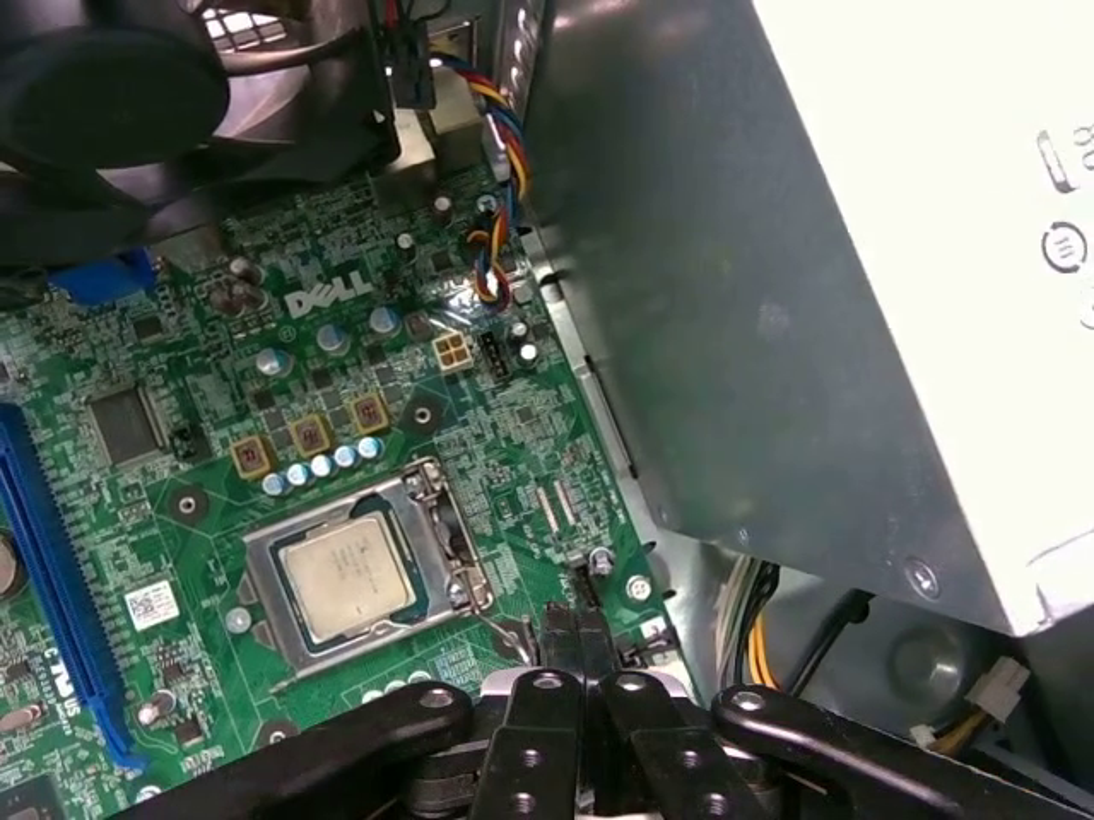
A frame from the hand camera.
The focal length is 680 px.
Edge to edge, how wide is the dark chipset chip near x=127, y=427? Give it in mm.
17 millimetres
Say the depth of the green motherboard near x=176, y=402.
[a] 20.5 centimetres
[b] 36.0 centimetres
a
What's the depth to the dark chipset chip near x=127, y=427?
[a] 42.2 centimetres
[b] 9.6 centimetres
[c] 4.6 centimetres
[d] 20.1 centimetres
d
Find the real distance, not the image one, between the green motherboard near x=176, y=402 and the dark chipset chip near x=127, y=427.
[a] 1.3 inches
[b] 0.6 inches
b
